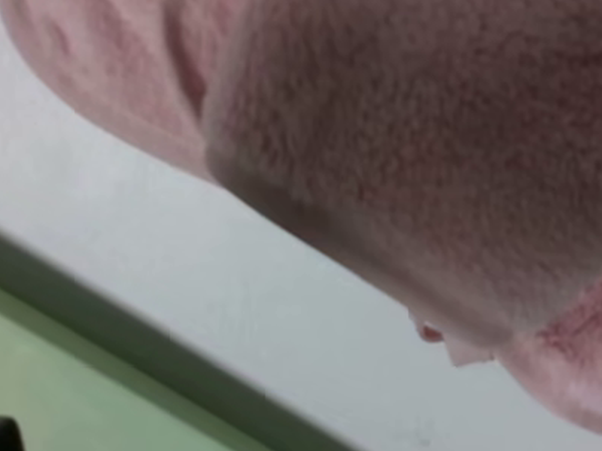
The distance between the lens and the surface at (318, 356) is 8.2 inches.
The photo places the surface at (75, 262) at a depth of 8.3 inches.
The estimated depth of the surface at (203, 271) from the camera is 8.1 inches.
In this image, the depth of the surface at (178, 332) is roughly 8.4 inches.
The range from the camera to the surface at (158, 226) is 8.0 inches.
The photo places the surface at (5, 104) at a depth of 7.8 inches.
